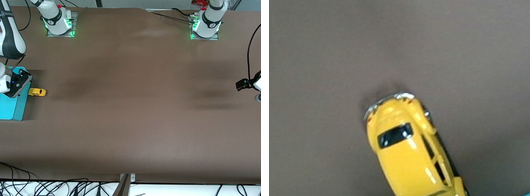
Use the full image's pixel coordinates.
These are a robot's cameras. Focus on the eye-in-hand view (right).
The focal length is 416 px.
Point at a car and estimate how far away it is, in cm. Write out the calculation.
Pixel: (414, 169)
Edges: (386, 178), (445, 149)
Size in the image = sqrt((445 - 386)**2 + (178 - 149)**2) = 66 px
Actual size ~ 4.8 cm
Distance from the camera = focal length * actual size / size in the image = 416 * 4.8 / 66 = 30.3 cm
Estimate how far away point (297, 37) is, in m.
0.303
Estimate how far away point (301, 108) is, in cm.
31.4
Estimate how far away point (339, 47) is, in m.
0.304
